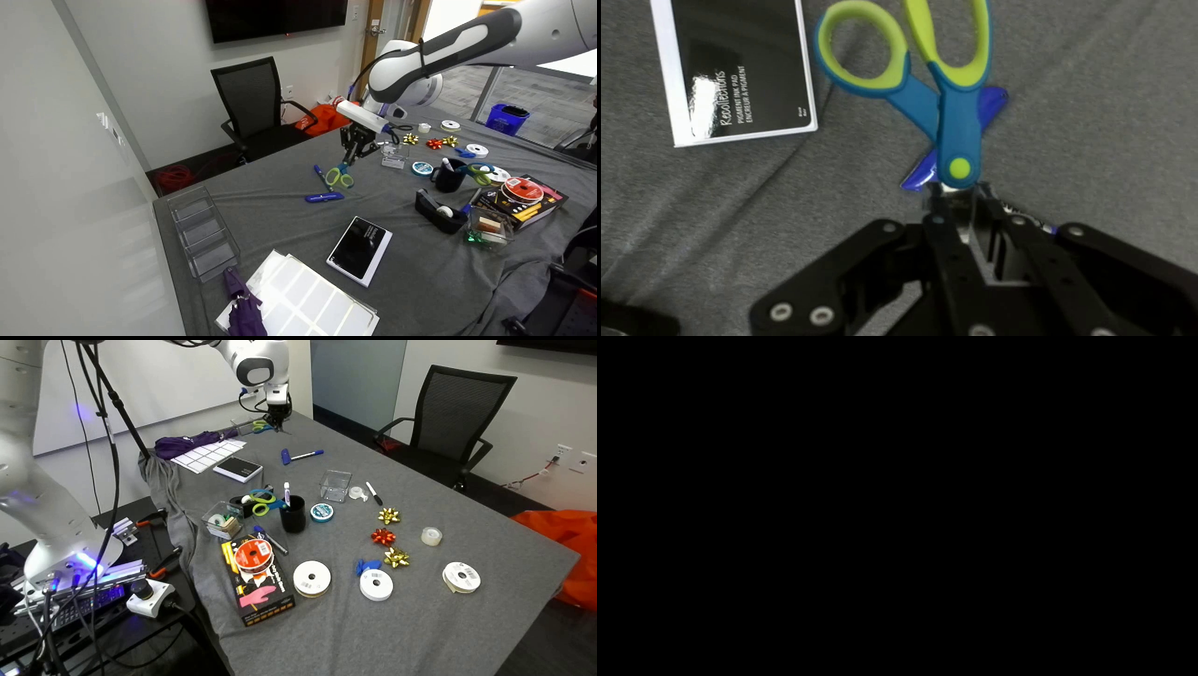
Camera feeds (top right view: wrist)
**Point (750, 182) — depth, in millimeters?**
316 millimeters.

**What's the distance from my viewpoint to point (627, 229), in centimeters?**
30.2 centimeters.

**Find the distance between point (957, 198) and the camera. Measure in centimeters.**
16.0 centimeters.

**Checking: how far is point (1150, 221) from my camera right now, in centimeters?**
37.9 centimeters.

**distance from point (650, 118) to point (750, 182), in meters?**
0.099 meters.

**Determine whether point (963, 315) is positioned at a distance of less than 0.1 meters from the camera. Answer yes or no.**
Yes.

